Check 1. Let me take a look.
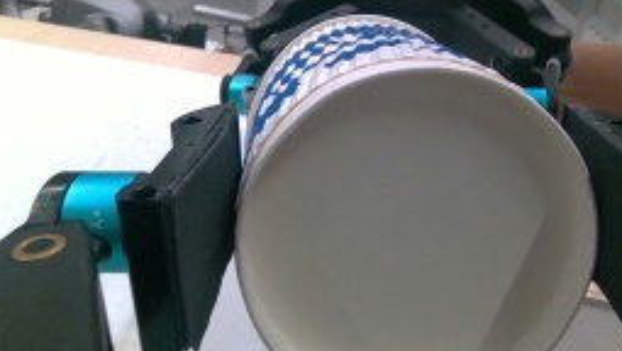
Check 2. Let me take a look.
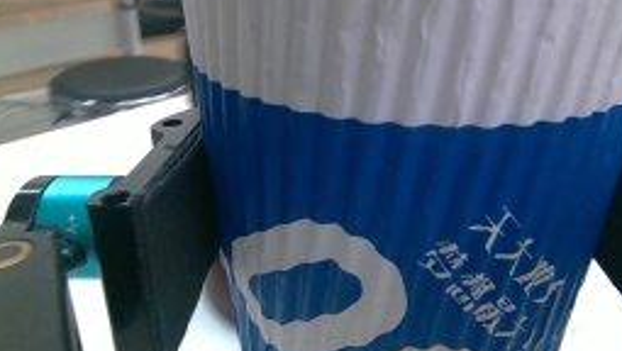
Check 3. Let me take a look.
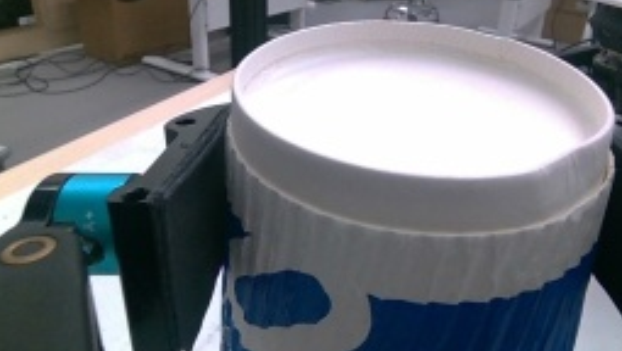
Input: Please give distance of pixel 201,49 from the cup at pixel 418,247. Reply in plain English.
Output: Taking depth into account, pixel 201,49 and the cup at pixel 418,247 are 236.0 centimeters apart.
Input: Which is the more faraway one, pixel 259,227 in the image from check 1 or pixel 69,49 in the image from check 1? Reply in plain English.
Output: As for pixel 259,227 in the image from check 1 and pixel 69,49 in the image from check 1, the farther away is pixel 69,49 in the image from check 1.
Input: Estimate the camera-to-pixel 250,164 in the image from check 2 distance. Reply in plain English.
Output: The estimated depth of pixel 250,164 in the image from check 2 from the camera is 7.1 centimeters.
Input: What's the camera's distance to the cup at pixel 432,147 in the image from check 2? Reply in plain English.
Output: Seen from the camera, the cup at pixel 432,147 in the image from check 2 lies at a depth of 5.7 centimeters.
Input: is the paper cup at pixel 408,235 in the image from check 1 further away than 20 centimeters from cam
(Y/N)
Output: N
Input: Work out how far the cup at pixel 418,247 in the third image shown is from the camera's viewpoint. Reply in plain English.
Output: The depth of the cup at pixel 418,247 in the third image shown is 6.7 centimeters.
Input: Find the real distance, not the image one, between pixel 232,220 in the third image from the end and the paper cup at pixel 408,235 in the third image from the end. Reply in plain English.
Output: distance from pixel 232,220 in the third image from the end to the paper cup at pixel 408,235 in the third image from the end is roughly 3.1 centimeters
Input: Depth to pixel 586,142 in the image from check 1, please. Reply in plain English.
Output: The estimated depth of pixel 586,142 in the image from check 1 from the camera is 9.0 centimeters.
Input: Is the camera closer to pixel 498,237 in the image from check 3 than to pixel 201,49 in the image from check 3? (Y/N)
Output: Y
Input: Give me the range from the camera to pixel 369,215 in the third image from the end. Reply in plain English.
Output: Pixel 369,215 in the third image from the end is at a depth of 8.3 centimeters.
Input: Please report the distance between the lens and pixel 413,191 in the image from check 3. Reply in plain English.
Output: The distance from the camera to pixel 413,191 in the image from check 3 is 6.5 centimeters.
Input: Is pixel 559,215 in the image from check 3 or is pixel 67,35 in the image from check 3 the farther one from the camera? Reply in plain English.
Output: When pixel 559,215 in the image from check 3 and pixel 67,35 in the image from check 3 are compared by camera distance, the farther is pixel 67,35 in the image from check 3.
